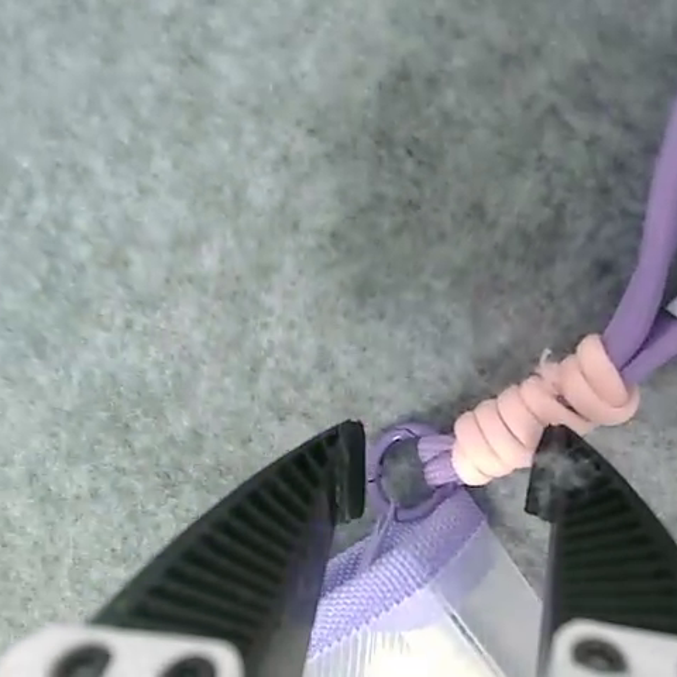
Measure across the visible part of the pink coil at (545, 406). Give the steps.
Real size ≈ 4.1 cm
Edge pixels: (451, 450), (618, 373)
Size in pixels = sqrt((618 - 451)^2 + (450 - 373)^2) = 184 px
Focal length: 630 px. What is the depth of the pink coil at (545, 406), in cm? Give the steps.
Distance = focal length * real size / size in pixels = 630 * 4.1 / 184 = 14.0 cm
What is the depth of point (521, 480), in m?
0.147
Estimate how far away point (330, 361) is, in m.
0.159
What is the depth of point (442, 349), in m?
0.149
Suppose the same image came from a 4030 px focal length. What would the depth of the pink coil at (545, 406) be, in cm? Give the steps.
Distance = focal length * real size / size in pixels = 4030 * 4.1 / 184 = 89.8 cm
